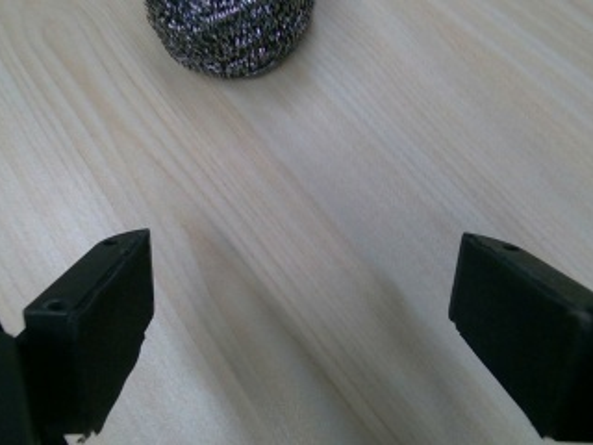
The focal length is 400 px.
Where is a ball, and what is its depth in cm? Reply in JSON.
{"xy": [230, 28], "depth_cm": 11.9}
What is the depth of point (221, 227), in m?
0.134
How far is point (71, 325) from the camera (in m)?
0.061
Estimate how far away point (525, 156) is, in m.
0.133
